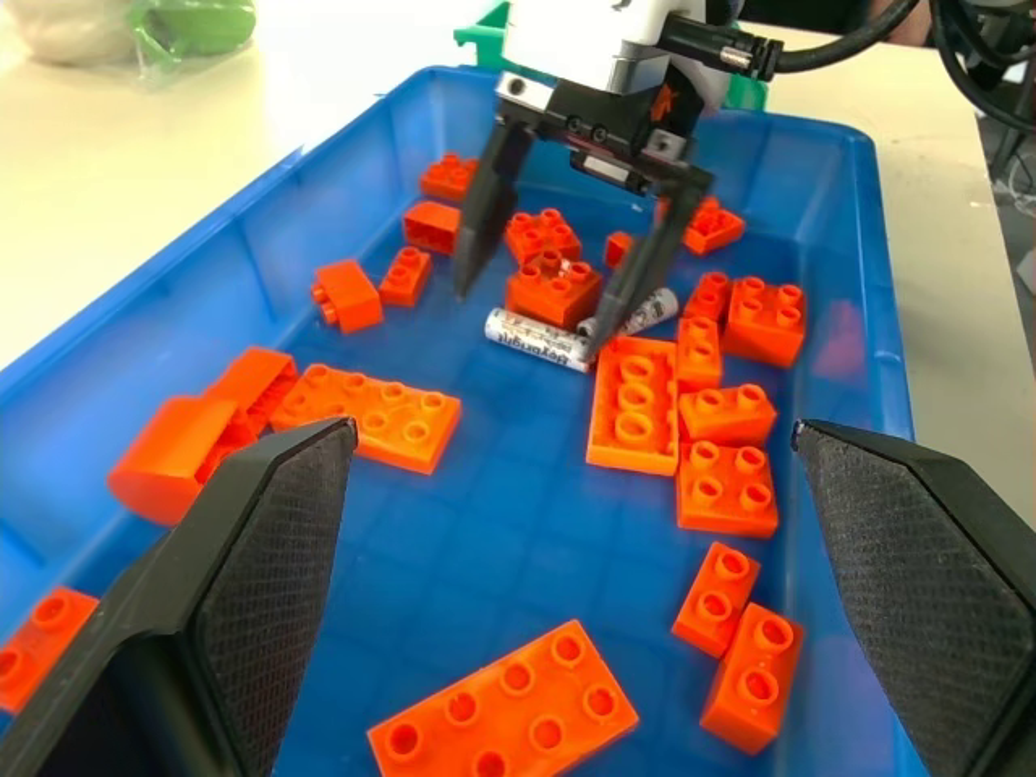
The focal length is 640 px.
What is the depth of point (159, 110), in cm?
43.1
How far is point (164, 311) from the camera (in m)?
0.201
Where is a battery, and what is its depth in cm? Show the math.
Position in the image: (512, 331)
Edge pixels: (486, 321), (584, 355)
Span in the image = √((584 − 486)² + (355 − 321)²) = 104 px
Actual span ≈ 4.3 cm
Distance from the camera = focal length × actual span / span in the image = 640 × 4.3 / 104 = 26.5 cm
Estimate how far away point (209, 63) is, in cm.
48.7
